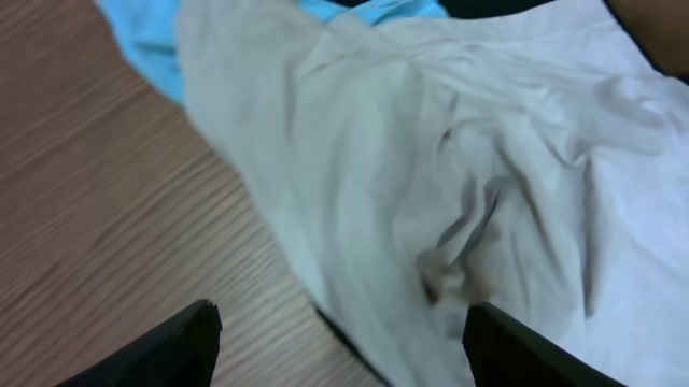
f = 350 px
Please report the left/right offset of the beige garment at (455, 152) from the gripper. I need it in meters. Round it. 0.07 to the right
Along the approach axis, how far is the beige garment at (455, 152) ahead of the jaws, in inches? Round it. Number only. 5
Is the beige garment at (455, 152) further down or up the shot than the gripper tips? up
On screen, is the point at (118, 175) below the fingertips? no
